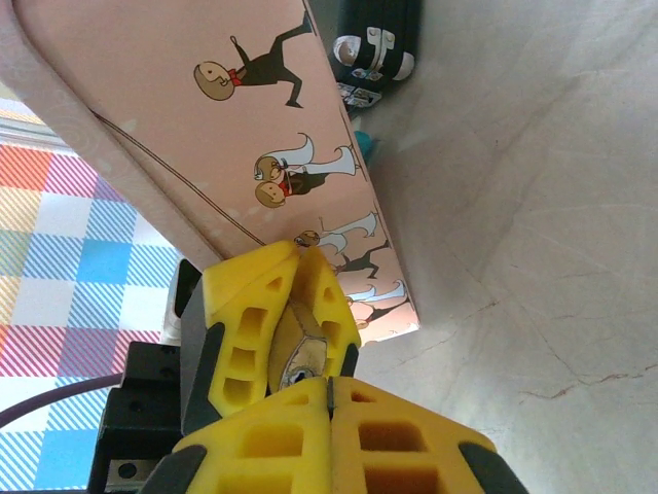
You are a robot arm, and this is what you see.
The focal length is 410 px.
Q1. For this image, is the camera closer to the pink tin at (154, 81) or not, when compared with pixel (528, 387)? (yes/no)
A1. Yes.

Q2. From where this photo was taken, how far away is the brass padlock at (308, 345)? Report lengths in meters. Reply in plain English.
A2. 0.135 meters.

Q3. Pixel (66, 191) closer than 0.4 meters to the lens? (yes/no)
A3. No.

